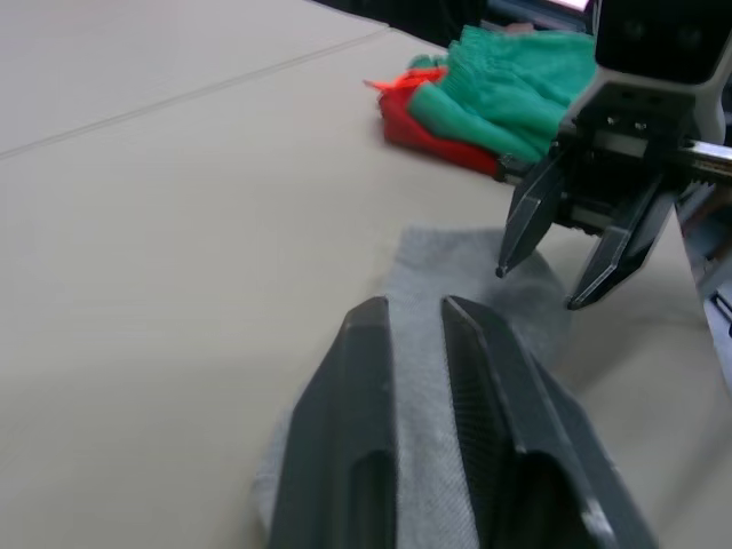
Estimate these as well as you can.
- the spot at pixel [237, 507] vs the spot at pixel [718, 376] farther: spot at pixel [718, 376]
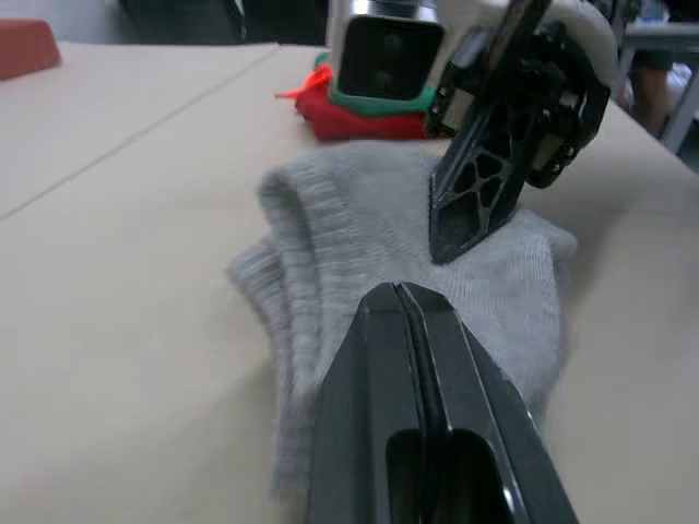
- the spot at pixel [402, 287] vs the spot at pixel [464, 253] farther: spot at pixel [464, 253]
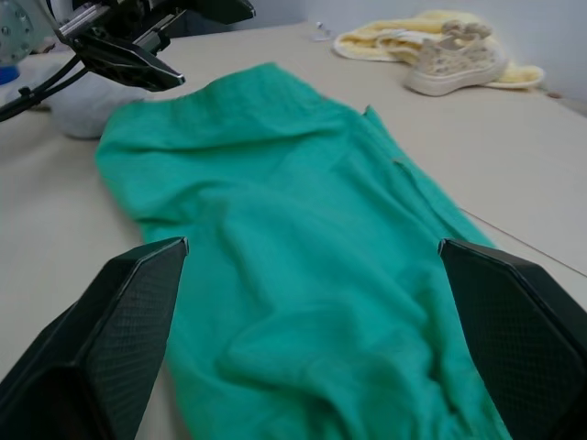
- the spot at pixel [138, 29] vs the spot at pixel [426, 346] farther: spot at pixel [138, 29]
